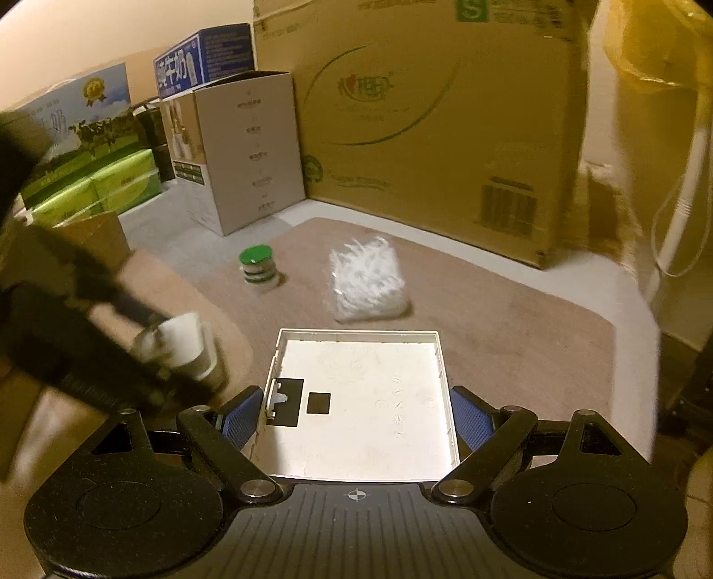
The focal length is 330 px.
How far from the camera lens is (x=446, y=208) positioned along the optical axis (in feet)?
1.07

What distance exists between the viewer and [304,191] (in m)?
0.45

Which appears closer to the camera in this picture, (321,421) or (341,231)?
(321,421)

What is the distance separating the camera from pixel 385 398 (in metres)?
0.14

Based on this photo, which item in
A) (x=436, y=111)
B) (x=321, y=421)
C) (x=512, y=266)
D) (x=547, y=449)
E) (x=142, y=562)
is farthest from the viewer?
(x=512, y=266)

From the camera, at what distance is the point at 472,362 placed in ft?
0.70

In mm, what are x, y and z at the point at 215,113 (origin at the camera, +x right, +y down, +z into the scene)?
(-150, -192, 306)

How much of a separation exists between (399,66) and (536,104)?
0.13 m

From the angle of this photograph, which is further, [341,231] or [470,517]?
[341,231]

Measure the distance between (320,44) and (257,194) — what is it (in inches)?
7.74

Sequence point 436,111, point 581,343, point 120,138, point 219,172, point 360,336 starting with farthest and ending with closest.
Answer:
point 120,138, point 219,172, point 436,111, point 581,343, point 360,336

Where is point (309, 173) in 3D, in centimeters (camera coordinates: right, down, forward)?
(-6.3, -15.6, 43.1)

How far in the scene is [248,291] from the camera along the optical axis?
0.955 ft

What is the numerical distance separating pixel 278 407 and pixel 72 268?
161 mm

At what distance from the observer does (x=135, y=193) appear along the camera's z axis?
1.698ft

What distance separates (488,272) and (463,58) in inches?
7.70

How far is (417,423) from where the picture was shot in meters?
0.13

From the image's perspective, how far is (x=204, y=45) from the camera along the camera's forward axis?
351 mm

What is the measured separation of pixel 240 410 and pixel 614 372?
0.24 meters

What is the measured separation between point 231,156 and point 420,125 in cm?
20.8

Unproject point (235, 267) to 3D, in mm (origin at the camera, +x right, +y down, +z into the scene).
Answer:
(-120, -23, 324)

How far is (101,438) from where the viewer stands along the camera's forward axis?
6.0 cm

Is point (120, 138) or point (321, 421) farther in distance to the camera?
point (120, 138)
